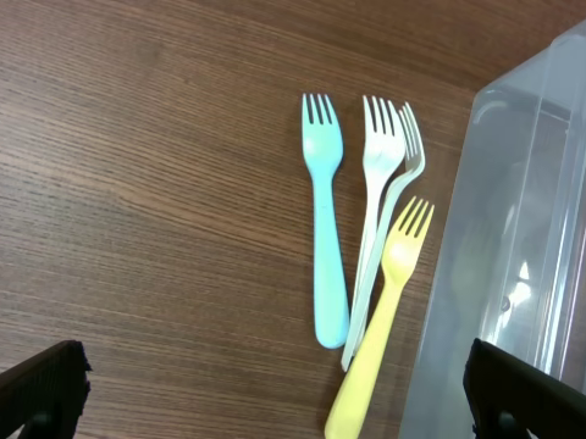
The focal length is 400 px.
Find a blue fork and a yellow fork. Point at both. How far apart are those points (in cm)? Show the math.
Blue fork: at (321, 134), depth ≈ 24.3 cm
Yellow fork: at (408, 229), depth ≈ 25.7 cm
Gap across the image ≈ 8.2 cm
Depth gap = 25.7 - 24.3 = 1.4 cm
Straight-line distance = √(gap across the image² + depth gap²) = √(8.2² + 1.4²) = 8.3 cm
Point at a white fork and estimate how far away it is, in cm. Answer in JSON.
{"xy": [414, 157], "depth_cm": 25.2}
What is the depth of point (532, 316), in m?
0.278
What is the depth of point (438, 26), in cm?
28.2
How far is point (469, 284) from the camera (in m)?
0.269
